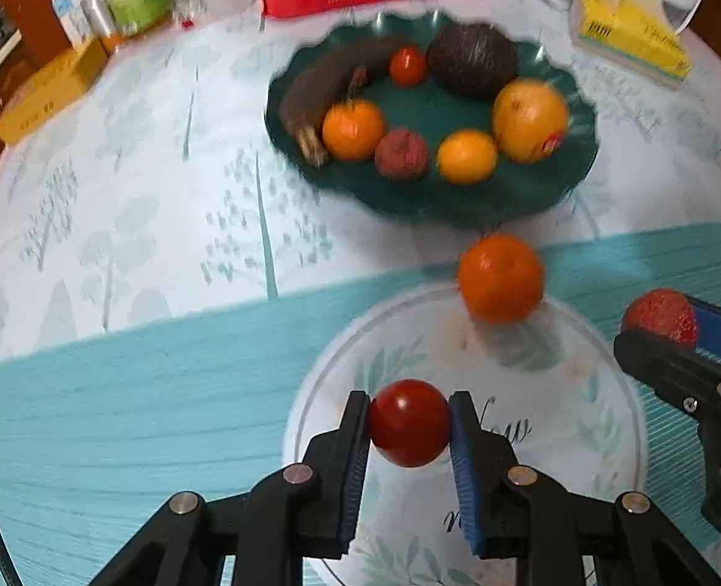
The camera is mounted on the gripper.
Q: 9 cm — is the point at 684,267 closer than that to the camera? Reply YES or NO.
A: NO.
Q: Find the real distance, not the image one, between the point at 489,109 and the point at 651,568. No need to be exact.
A: 28 cm.
Q: Find how much deeper the point at 697,172 is than the point at 359,543 in this image. No need to be exact.
A: 7 cm.
Q: What's the distance to the point at 489,109 from the camera position? No need to be exact.
A: 25 cm.
Q: Length of the straight line joining the point at 697,172 and the point at 684,267? No need to be exact.
A: 12 cm.
Q: Based on this photo, what's the distance between the point at 135,469 and the point at 359,543? No need to be exact.
A: 14 cm.
Q: The point at 135,469 and the point at 651,568: which of them is farther from the lens?
A: The point at 135,469.
Q: how far away is the point at 704,223 from the camera in this shot
No need to be exact.
A: 21 cm.
